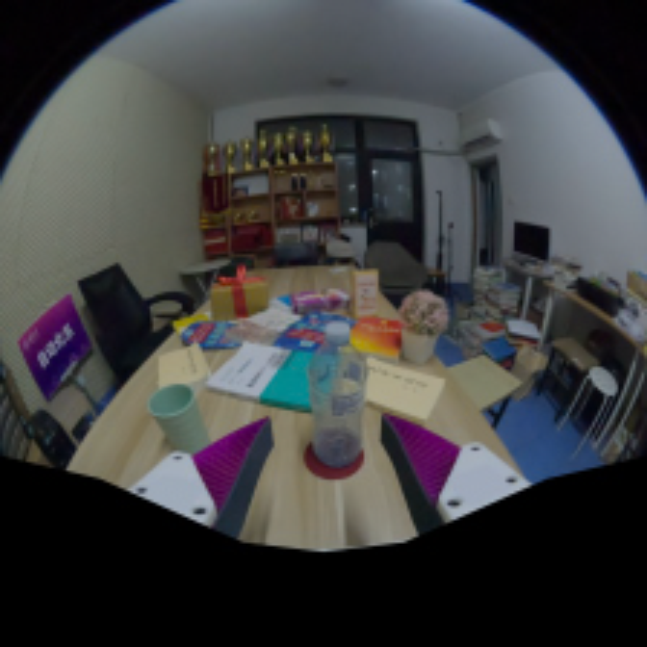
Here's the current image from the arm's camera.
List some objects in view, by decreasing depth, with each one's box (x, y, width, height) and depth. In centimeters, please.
- gold trophy: [202, 142, 18, 34]; 262.2 cm
- black office chair: [274, 243, 44, 26]; 243.2 cm
- white book: [505, 321, 35, 20]; 152.7 cm
- black office chair: [78, 263, 116, 121]; 121.5 cm
- gold gift box: [211, 280, 58, 41]; 81.1 cm
- white book: [208, 344, 81, 57]; 54.5 cm
- teal book: [260, 349, 52, 64]; 48.1 cm
- green cup: [147, 384, 64, 69]; 34.9 cm
- red round coaster: [303, 445, 61, 34]; 31.6 cm
- clear plastic bottle: [309, 321, 58, 147]; 27.0 cm

